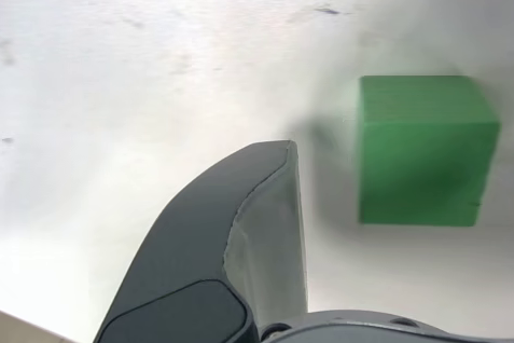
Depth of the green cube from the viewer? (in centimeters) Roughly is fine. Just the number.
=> 12
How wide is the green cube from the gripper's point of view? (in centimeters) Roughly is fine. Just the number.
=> 4
